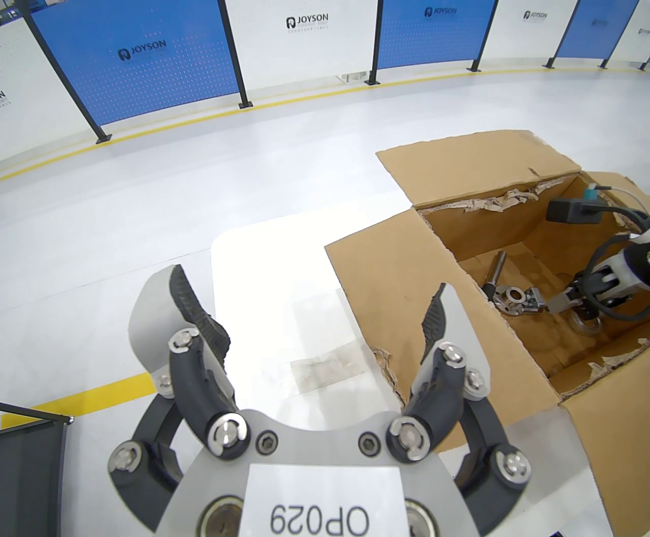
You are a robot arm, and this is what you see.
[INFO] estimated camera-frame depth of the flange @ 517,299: 0.39 m
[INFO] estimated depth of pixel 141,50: 1.82 m
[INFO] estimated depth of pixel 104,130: 2.16 m
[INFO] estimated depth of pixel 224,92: 2.26 m
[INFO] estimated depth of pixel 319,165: 1.74 m
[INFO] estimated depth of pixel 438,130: 1.96 m
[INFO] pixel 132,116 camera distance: 2.15 m
